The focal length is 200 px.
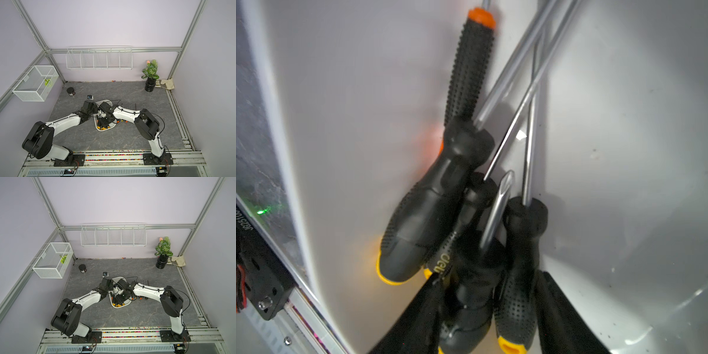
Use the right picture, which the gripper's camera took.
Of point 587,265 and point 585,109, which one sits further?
point 587,265

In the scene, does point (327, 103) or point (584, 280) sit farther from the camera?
point (584, 280)

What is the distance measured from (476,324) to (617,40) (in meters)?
0.13

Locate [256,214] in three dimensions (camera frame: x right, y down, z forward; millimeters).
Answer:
(-225, 37, 229)

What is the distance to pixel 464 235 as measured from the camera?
0.320 ft

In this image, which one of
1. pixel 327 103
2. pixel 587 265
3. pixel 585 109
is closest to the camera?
pixel 327 103

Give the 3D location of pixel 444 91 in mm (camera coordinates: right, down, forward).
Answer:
(-12, -36, 90)

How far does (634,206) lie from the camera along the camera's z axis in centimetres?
8.3

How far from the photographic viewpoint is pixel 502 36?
3.19 inches

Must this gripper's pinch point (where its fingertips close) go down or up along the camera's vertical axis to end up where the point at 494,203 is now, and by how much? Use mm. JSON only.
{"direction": "up", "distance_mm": 38}

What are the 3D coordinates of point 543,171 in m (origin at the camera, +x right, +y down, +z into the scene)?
(0.035, -0.003, 0.093)

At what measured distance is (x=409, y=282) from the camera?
0.400ft

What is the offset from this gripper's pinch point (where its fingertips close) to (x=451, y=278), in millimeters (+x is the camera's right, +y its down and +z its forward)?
(-18, -4, 0)

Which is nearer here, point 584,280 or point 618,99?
point 618,99

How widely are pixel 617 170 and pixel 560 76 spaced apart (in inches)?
1.75

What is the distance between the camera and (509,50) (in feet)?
0.27

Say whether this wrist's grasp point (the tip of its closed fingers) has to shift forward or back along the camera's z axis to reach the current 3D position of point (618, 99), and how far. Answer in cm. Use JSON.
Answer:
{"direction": "back", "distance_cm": 2.2}

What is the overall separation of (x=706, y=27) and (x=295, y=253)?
32.1 centimetres

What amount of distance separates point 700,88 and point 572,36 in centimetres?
4.8

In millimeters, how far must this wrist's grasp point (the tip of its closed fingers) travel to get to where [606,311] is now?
68

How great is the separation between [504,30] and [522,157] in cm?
5.1

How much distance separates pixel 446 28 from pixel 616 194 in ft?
0.32

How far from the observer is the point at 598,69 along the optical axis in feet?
0.24

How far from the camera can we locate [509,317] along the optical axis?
0.307 feet

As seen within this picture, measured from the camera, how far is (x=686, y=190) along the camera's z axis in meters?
0.07

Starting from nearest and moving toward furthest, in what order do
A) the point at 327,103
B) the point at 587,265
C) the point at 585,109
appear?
the point at 327,103, the point at 585,109, the point at 587,265

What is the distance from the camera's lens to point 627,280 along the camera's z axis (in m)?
0.10
